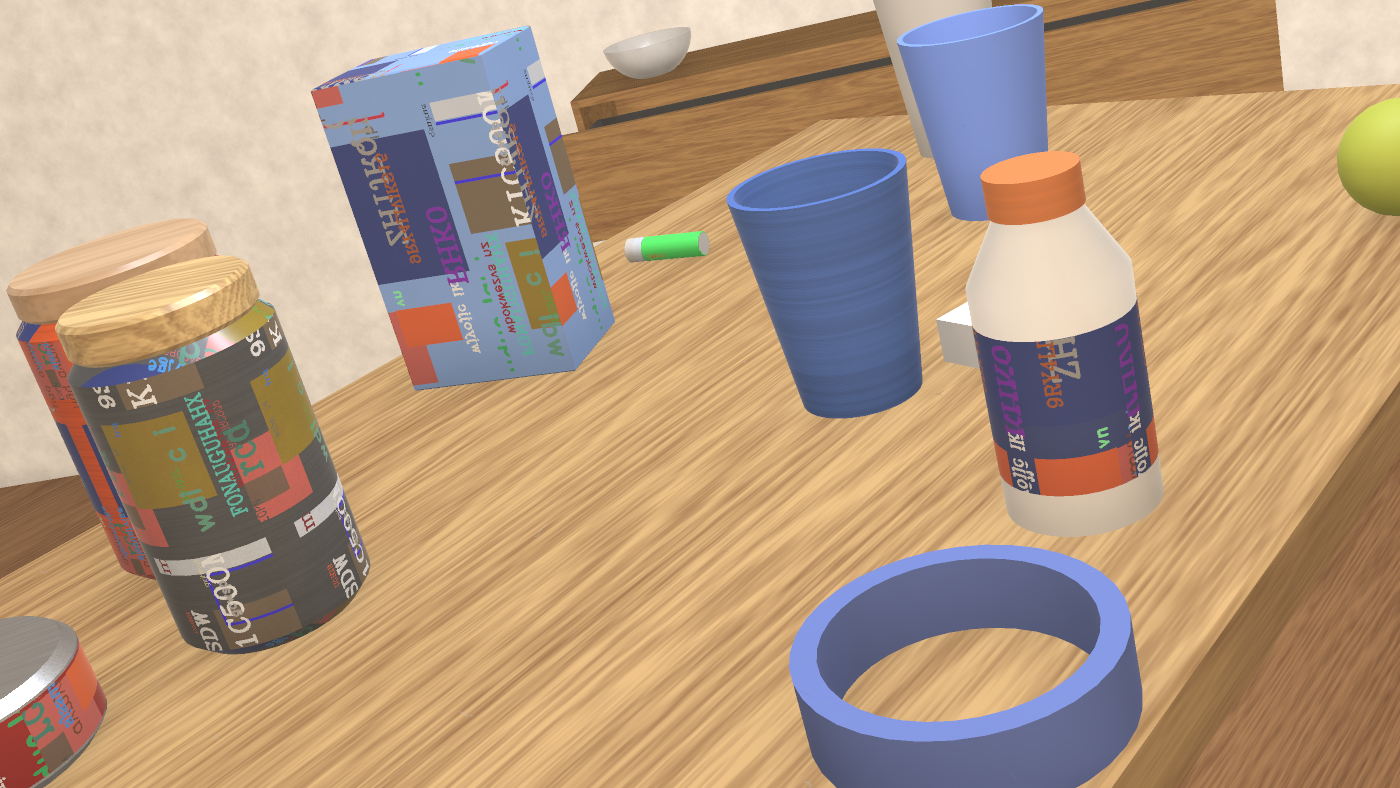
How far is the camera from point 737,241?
0.857 metres

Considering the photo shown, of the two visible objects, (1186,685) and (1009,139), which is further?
(1009,139)

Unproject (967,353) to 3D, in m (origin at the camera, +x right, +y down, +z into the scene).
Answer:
(0.111, -0.017, 0.609)

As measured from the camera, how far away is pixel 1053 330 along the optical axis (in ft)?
1.446

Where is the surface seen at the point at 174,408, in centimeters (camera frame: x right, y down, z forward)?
(-17.6, 0.5, 49.2)

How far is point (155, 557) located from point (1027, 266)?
31.8 cm

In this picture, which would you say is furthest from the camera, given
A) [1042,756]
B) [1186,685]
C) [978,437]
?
[978,437]

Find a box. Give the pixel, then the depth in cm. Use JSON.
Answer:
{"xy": [468, 209], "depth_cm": 70.0}

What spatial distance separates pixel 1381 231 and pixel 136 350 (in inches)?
20.00

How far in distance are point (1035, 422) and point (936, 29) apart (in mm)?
399

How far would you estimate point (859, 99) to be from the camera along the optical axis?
171.4 centimetres

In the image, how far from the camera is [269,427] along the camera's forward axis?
0.511 m

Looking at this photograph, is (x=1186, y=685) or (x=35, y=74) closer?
(x=1186, y=685)

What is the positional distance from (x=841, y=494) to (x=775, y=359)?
14.8 centimetres

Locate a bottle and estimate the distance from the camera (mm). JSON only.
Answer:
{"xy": [1061, 354], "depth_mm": 443}

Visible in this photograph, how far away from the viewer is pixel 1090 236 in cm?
44.2

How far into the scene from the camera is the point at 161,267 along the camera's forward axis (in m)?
0.570

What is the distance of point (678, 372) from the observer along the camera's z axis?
687 mm

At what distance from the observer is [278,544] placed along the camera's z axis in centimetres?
51.9
